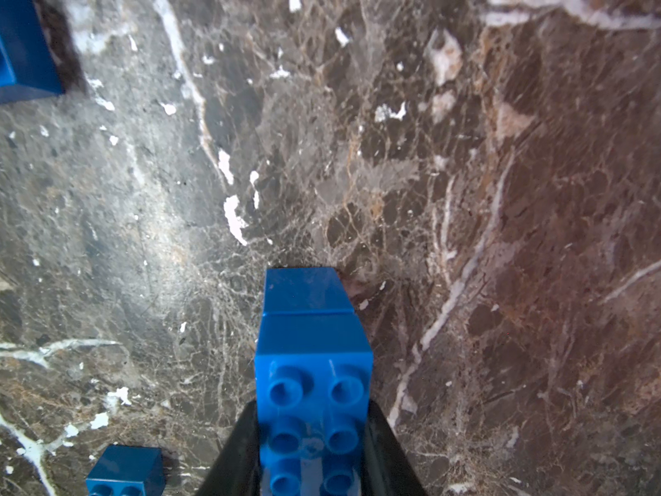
Query: Need depth of pixel (189,194) from the camera.
Result: 11.7 cm
Query: what depth is the long studded brick at (312,377) at
Result: 7.3 cm
Query: What is the depth value of pixel (623,358)?
Result: 15.9 cm
Query: how much behind pixel (619,244) is pixel (483,391)
Result: 2.1 cm
Query: depth of pixel (522,158)
Result: 12.4 cm
